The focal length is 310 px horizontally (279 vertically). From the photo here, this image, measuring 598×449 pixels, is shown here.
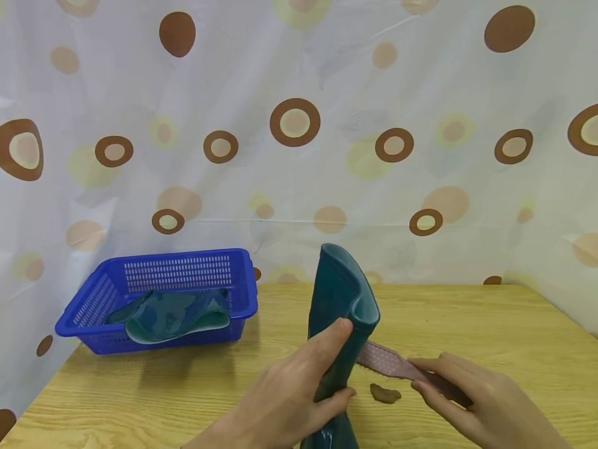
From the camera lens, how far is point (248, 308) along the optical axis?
54.8 centimetres

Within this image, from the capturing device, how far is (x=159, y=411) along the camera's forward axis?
45.4 centimetres

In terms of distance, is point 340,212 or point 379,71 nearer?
point 379,71

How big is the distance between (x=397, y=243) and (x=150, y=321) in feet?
1.82

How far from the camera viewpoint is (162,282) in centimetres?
72.9

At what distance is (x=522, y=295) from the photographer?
2.527ft

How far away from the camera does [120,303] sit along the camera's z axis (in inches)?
26.58

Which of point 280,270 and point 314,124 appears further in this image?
point 280,270

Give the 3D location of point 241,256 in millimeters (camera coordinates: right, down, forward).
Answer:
(-135, 82, 713)

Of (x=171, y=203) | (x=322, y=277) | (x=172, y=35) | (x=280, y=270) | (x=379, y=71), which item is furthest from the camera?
(x=280, y=270)

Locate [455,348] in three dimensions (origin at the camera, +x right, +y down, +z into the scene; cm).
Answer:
(28.1, 25.1, 59.8)

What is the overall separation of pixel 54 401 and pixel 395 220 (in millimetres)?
739

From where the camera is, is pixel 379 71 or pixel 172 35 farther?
pixel 379 71

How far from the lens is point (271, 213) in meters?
0.71

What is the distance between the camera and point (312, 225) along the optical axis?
729mm

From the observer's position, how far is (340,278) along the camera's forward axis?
389mm

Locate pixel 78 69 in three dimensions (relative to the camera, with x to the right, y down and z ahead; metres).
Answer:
(-0.378, -0.295, 0.491)

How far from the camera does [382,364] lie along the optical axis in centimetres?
37.0

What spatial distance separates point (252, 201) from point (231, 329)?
12.08 inches

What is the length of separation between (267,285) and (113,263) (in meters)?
0.37

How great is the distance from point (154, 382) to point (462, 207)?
0.72 meters

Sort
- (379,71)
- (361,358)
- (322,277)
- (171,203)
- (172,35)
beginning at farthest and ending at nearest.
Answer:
1. (171,203)
2. (379,71)
3. (172,35)
4. (322,277)
5. (361,358)

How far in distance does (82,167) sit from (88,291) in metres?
0.27
